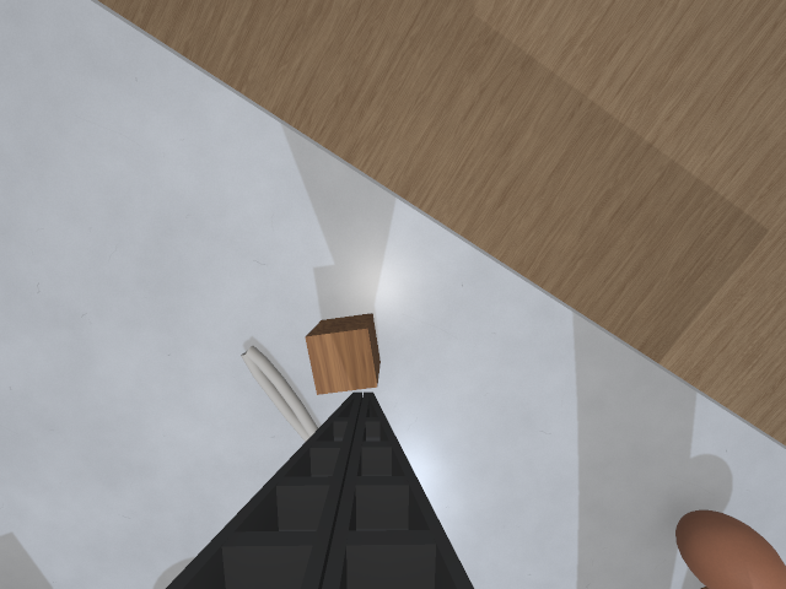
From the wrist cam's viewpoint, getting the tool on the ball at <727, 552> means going down.
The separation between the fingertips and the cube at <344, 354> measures 0.025 m.
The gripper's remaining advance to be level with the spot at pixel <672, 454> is 0.035 m.
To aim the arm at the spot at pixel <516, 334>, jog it 0.086 m to the right and 0.023 m up.
